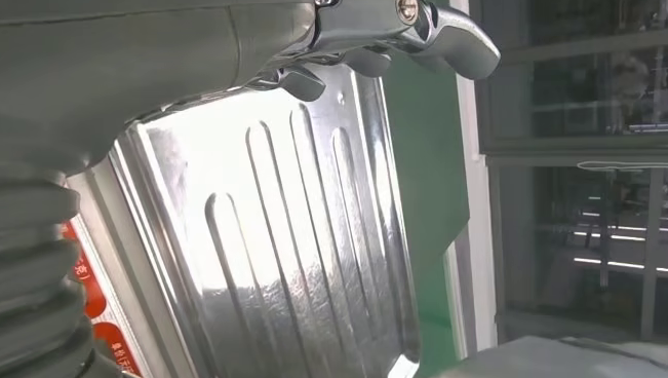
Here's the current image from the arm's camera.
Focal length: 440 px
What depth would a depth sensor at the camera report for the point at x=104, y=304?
It's 18.4 centimeters away.
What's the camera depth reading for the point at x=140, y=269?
Estimated at 19.2 centimeters.
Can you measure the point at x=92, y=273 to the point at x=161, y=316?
Close to 3.8 centimeters.
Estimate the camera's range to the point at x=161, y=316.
Looks like 20.1 centimeters.
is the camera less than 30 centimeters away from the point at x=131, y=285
yes
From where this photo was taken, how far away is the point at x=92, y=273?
Depth: 17.9 centimeters.
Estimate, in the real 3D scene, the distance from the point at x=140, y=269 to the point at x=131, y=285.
Best guess: 0.7 centimeters.
